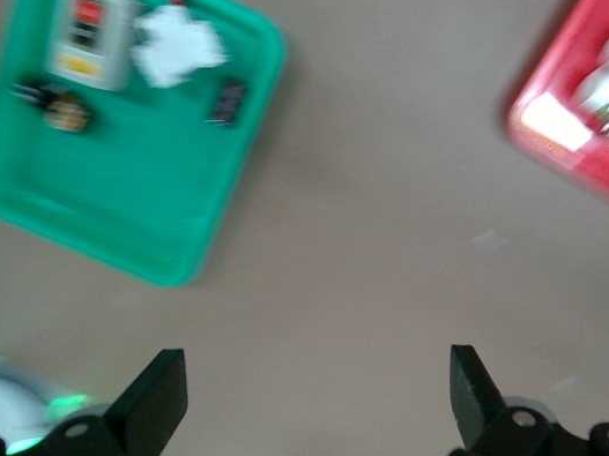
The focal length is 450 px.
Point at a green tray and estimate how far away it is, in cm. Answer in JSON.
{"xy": [131, 192], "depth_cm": 52.8}
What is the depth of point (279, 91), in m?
0.492
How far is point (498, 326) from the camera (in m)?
0.567
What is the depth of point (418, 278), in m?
0.552
